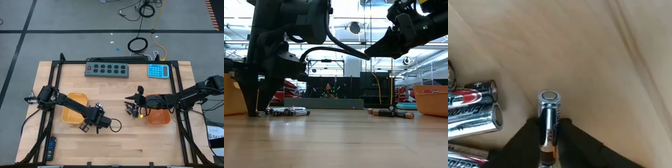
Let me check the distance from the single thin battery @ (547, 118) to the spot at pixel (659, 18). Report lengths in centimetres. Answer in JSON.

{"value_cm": 5.9}

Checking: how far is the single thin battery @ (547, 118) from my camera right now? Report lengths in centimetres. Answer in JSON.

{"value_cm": 9.4}

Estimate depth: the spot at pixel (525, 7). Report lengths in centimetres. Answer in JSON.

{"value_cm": 7.4}

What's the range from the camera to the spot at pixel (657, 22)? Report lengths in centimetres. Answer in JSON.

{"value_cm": 8.2}

